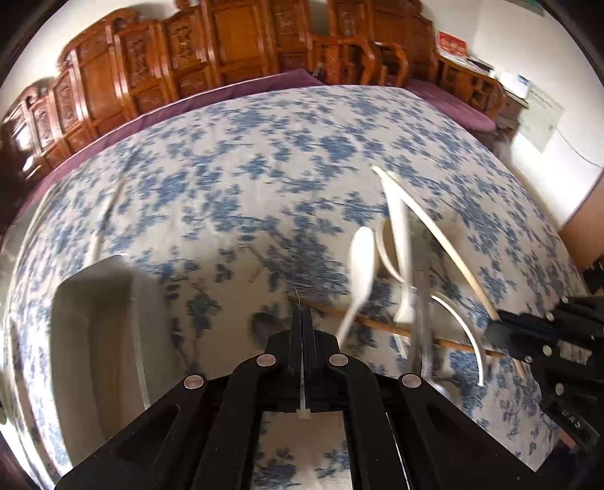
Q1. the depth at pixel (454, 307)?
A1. 15.4 centimeters

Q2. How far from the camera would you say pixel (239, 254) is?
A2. 20.6 centimeters

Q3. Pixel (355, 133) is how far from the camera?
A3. 31.8 centimeters

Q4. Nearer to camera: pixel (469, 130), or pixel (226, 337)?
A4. Pixel (226, 337)

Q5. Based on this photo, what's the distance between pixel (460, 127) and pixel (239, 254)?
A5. 54.0 centimeters

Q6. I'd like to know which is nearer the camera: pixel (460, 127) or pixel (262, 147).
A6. Pixel (262, 147)

